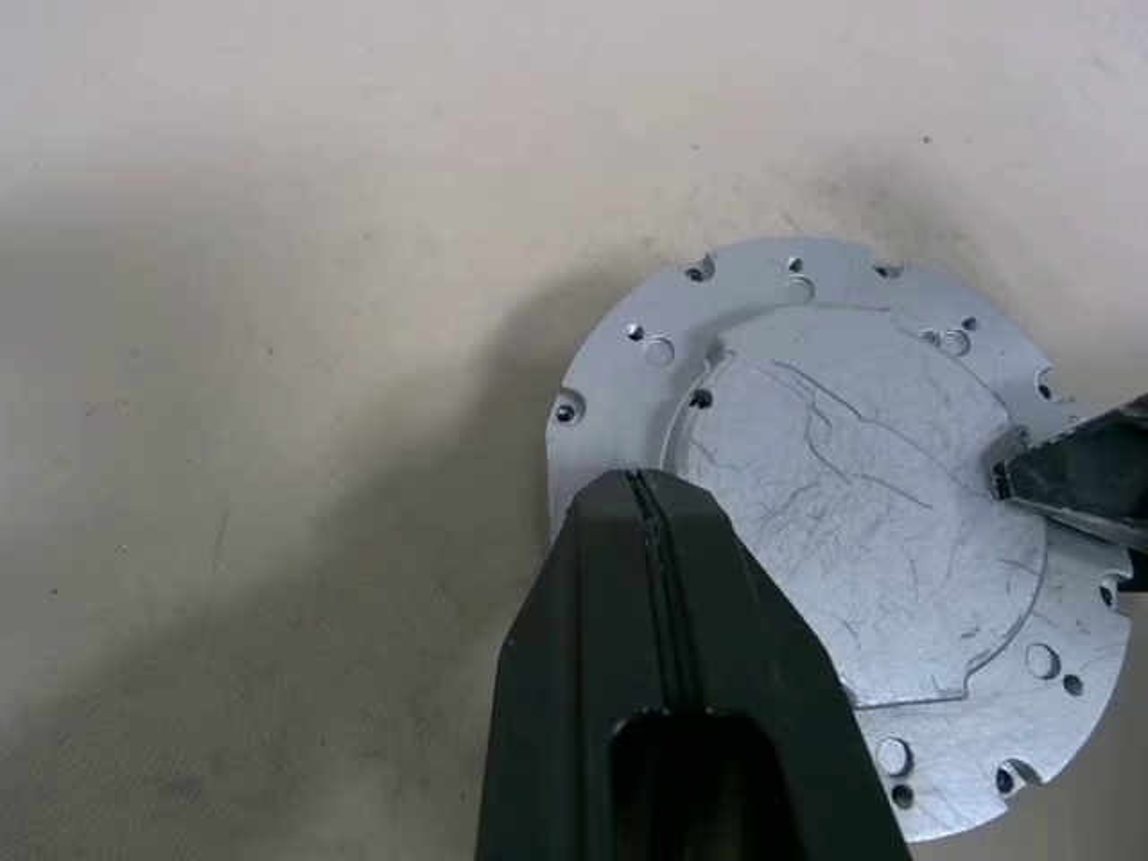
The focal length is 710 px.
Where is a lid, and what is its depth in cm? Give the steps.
Pixel: (843, 521)
Endpoints: (624, 299), (1108, 704)
Apparent size = sqrt((1108 - 624)^2 + (704 - 299)^2) = 631 px
Real size: about 9.6 cm
Distance = focal length * real size / apparent size = 710 * 9.6 / 631 = 10.8 cm
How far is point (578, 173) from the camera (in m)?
0.159
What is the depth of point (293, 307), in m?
0.126
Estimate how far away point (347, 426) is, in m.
0.120
